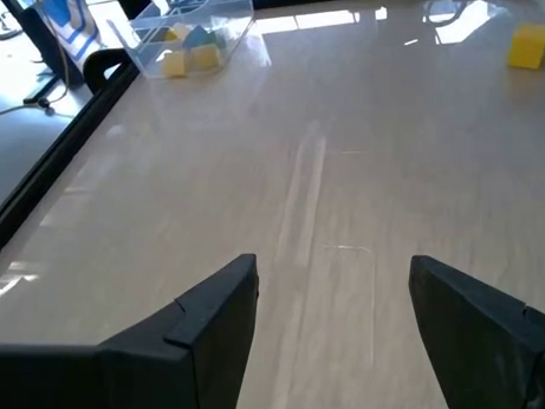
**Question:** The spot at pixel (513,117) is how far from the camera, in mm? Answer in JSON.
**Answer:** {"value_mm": 324}

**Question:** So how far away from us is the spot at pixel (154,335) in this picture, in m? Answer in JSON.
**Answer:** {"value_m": 0.063}

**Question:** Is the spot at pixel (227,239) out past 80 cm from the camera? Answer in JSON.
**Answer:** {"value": false}

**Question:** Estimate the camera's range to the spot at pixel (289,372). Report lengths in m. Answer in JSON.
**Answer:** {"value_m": 0.230}

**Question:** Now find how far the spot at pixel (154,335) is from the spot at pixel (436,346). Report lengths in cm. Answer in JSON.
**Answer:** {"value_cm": 6.4}

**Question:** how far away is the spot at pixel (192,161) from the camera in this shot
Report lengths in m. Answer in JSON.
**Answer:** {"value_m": 0.385}

